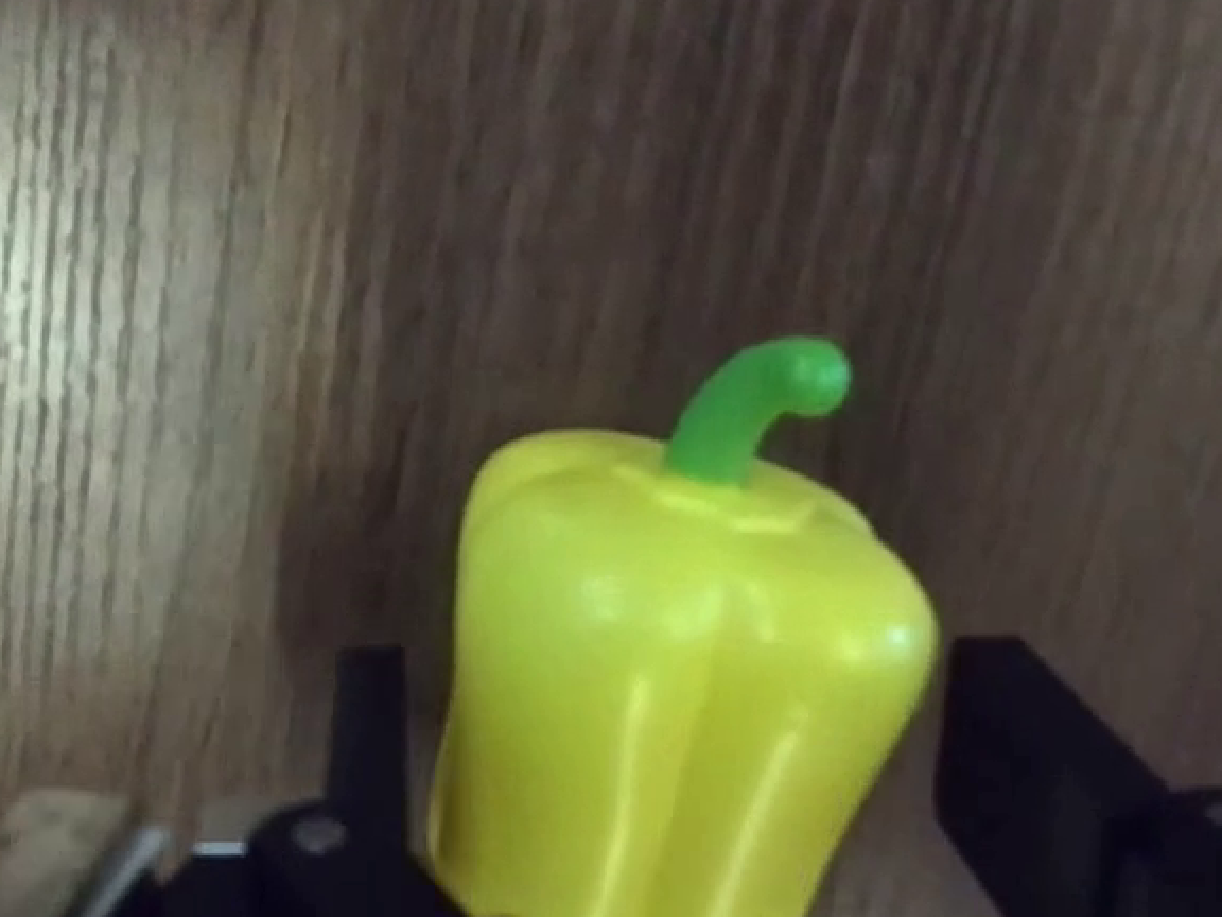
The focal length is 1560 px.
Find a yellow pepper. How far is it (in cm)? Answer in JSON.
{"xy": [694, 623], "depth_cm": 14.0}
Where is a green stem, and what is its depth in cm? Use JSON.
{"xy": [779, 378], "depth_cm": 13.9}
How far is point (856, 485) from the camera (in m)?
0.177
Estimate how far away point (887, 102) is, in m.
0.165
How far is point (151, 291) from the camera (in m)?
0.170
